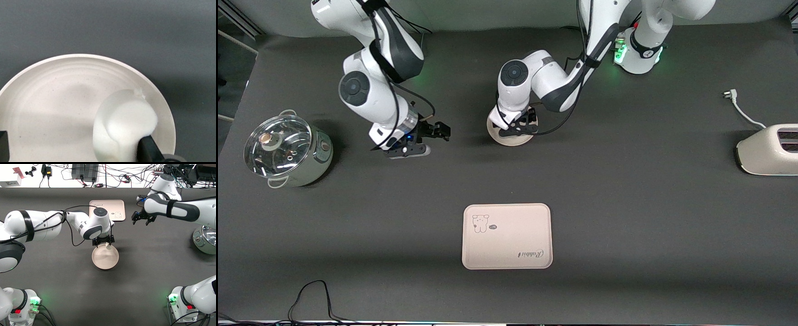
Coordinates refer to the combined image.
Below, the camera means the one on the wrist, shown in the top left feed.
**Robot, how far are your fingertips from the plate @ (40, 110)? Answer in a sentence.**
The plate @ (40, 110) is located 8.8 cm from the end effector's fingertips.

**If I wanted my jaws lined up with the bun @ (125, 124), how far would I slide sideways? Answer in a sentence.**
Measured sideways from the fingers, the position of the bun @ (125, 124) is 3.5 cm to the right.

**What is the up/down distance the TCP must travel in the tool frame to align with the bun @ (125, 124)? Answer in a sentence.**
The gripper's vertical error to the bun @ (125, 124), expressed in its own frame, is 2.3 cm up.

